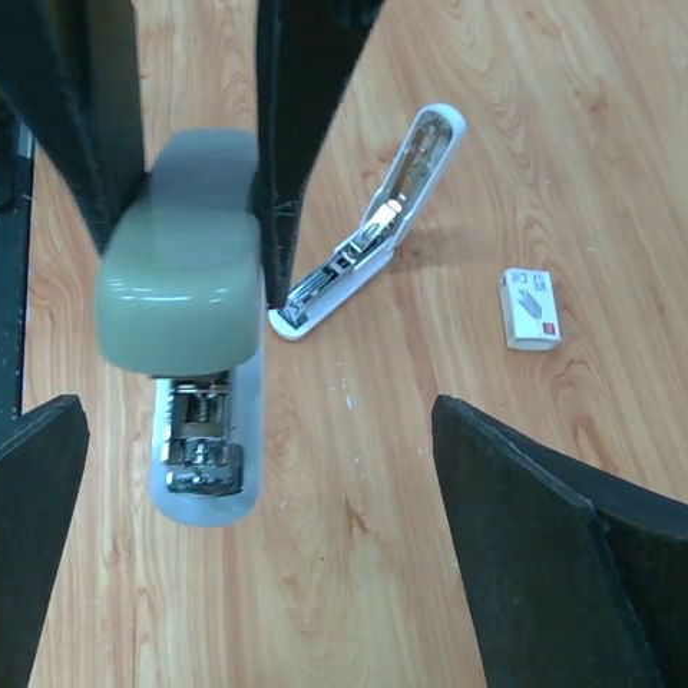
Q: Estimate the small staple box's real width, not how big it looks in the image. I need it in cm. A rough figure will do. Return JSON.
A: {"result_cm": 3}
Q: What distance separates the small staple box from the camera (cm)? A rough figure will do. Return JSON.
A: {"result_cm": 42}
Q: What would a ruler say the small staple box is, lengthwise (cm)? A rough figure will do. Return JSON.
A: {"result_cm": 6}
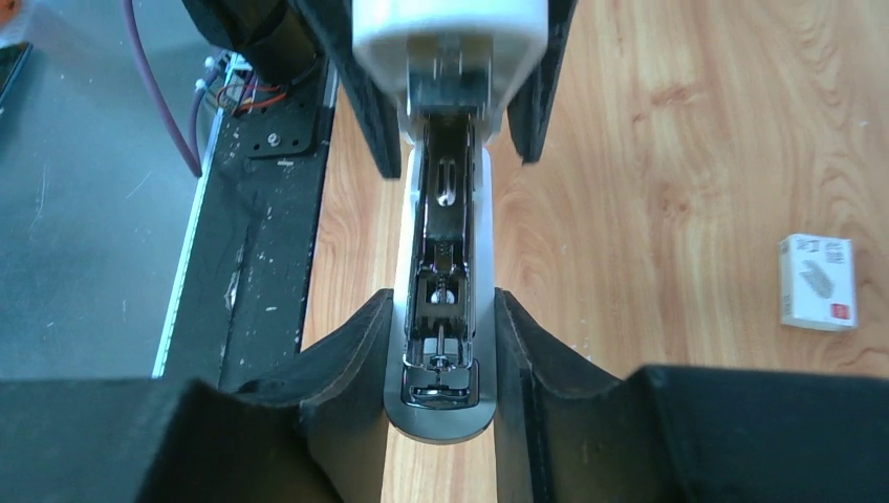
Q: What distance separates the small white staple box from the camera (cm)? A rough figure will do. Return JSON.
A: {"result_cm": 25}
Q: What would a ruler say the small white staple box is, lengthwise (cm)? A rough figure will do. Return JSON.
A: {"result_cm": 6}
